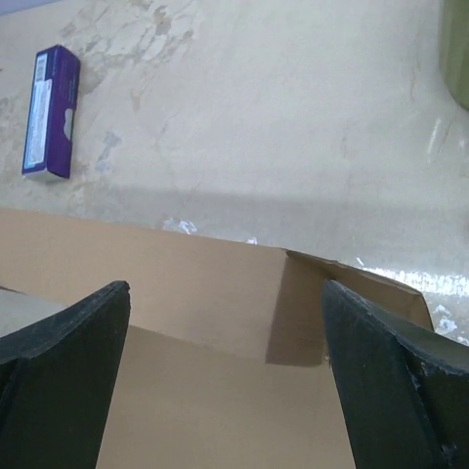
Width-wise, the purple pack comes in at 0.058 meters.
